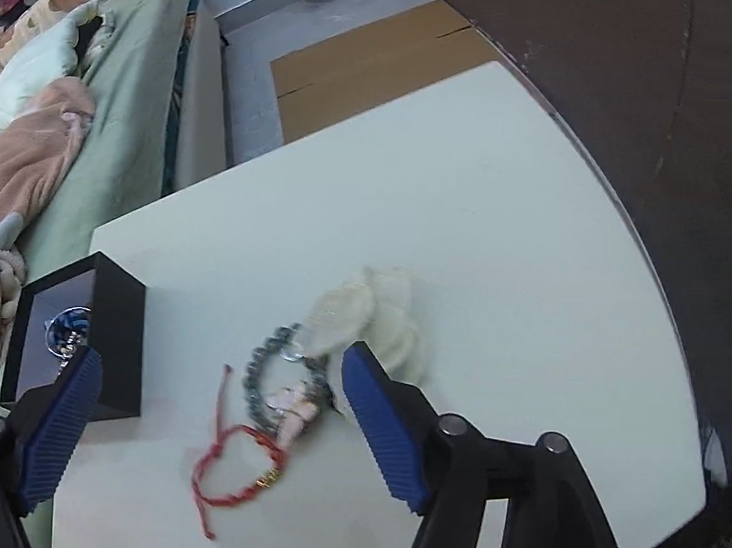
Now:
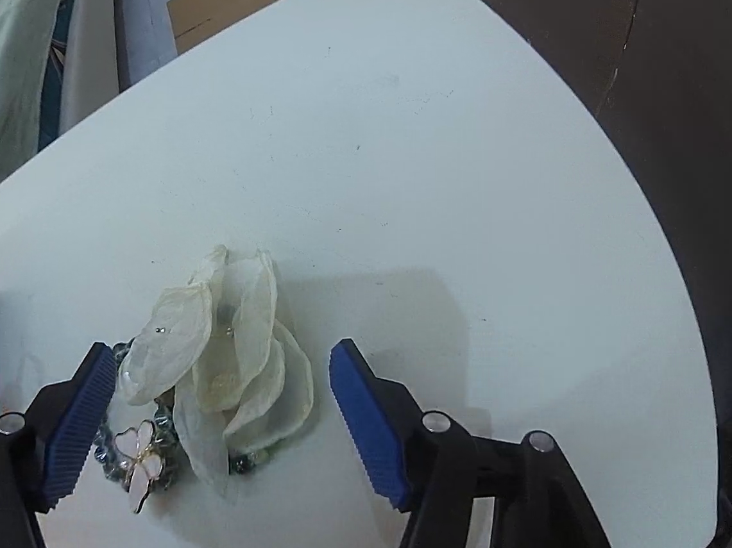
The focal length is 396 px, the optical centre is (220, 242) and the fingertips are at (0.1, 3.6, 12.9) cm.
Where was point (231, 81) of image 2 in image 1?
[366, 155]
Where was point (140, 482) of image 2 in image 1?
[293, 425]
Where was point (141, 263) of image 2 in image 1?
[293, 274]
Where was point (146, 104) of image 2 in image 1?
[295, 160]
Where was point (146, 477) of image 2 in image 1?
[300, 420]
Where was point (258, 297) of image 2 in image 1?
[394, 298]
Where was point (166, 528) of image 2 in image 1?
[310, 461]
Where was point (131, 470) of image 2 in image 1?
[283, 417]
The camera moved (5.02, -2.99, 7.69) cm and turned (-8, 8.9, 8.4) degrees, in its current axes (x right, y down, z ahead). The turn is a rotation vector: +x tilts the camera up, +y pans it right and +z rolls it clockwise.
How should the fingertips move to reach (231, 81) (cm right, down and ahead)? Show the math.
In image 1: (366, 155)
Lens distortion: too large to triangulate
Depth by eye ≈ 20.5 cm
Right of the camera ≈ 0.6 cm
Down from the camera ≈ -8.9 cm
Offset = (right, down, depth) − fingertips = (0.6, -8.9, 20.5) − (0.1, 3.6, 12.9) = (0.5, -12.5, 7.6) cm
Is that point where the fingertips would close? no
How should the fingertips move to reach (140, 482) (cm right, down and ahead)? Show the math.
In image 1: (293, 425)
Lens distortion: too large to triangulate
Depth by eye ≈ 13.6 cm
Right of the camera ≈ -3.2 cm
Down from the camera ≈ 9.7 cm
Offset = (right, down, depth) − fingertips = (-3.2, 9.7, 13.6) − (0.1, 3.6, 12.9) = (-3.3, 6.1, 0.7) cm
Is that point where the fingertips would close? no
